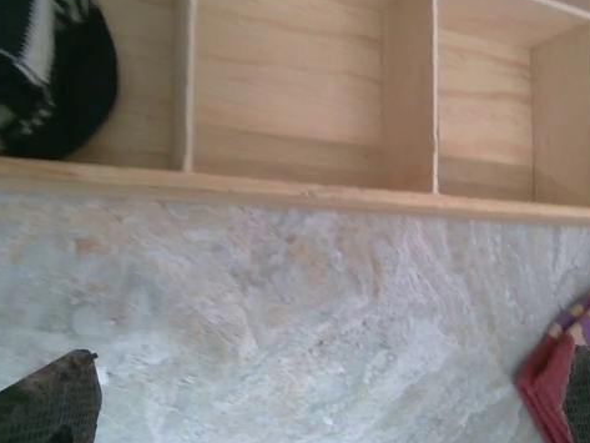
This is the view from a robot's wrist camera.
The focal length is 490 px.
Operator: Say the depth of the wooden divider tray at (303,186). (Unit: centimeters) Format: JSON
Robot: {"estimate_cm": 19.4}
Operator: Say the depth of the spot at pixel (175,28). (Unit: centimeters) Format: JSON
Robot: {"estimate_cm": 22.4}
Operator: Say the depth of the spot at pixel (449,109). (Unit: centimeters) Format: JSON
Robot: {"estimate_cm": 27.6}
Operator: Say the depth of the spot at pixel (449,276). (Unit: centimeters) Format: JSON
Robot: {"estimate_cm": 27.7}
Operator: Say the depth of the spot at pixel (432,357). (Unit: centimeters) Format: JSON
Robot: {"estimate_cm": 27.0}
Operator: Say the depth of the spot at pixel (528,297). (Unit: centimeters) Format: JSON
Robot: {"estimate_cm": 29.6}
